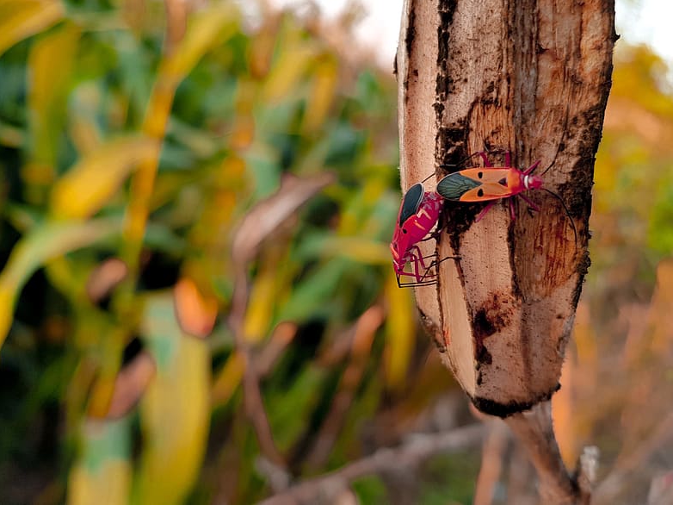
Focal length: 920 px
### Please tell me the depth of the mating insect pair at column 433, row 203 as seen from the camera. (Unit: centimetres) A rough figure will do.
Looks like 12 centimetres.

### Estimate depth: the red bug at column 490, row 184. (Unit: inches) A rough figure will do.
Close to 5 inches.

